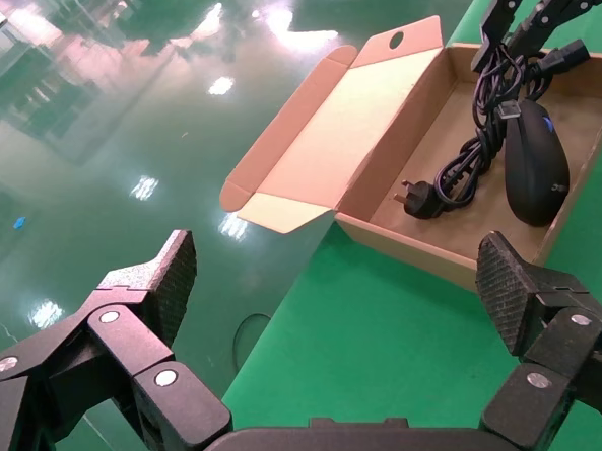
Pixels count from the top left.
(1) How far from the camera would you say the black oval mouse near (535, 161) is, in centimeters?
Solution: 33.6 centimeters
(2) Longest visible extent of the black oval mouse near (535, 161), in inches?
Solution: 4.0 inches
